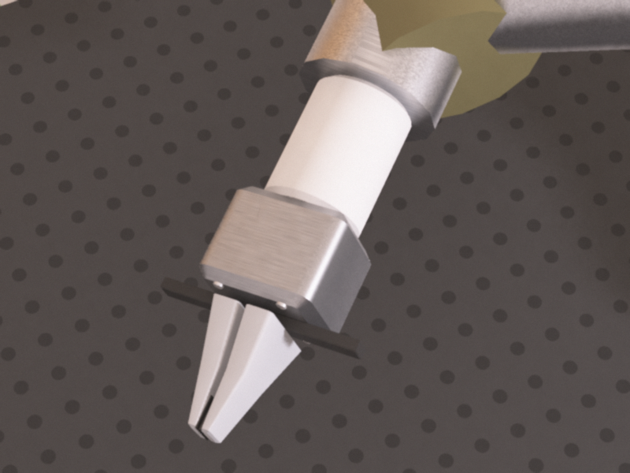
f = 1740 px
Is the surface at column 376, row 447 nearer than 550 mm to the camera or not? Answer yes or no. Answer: No.
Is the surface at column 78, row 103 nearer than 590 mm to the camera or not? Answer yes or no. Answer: No.
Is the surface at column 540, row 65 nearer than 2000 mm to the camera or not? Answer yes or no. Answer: Yes.
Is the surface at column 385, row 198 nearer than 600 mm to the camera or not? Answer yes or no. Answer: No.
